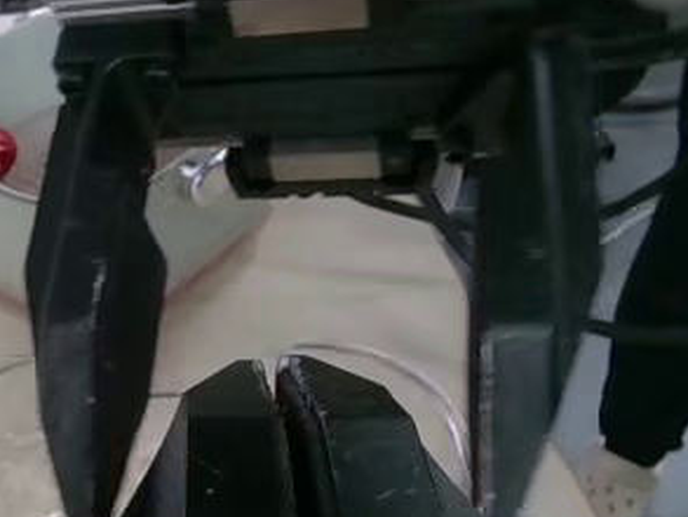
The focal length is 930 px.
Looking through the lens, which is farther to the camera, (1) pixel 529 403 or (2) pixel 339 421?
(1) pixel 529 403

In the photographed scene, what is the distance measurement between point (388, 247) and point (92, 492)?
0.319 meters

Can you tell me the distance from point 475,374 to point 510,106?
0.041 metres

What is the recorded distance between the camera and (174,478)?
0.069 meters

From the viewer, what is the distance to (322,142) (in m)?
0.164

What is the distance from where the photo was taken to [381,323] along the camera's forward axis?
389 millimetres

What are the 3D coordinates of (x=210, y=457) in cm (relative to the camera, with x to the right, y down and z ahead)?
(-1.0, 1.5, 7.0)

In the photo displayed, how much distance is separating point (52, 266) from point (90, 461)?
0.093 ft

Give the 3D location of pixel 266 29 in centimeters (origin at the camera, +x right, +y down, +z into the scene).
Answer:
(-1.2, -3.4, 13.9)

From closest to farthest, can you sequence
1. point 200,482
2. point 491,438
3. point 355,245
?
point 200,482 → point 491,438 → point 355,245

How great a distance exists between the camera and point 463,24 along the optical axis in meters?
0.137

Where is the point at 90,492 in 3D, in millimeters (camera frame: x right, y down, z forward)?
(-34, 32, 121)

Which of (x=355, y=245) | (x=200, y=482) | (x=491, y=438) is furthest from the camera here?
(x=355, y=245)

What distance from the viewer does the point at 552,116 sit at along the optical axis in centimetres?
13.3

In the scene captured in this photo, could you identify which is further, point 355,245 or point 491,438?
point 355,245

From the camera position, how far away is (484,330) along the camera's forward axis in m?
0.123

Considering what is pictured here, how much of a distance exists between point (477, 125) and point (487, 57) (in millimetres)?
12

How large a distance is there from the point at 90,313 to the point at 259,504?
6.7 cm

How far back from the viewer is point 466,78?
146 millimetres

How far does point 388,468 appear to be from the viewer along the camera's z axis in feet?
0.236

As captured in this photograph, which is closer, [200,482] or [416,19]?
[200,482]

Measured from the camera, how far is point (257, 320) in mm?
384

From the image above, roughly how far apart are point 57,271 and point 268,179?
54 millimetres
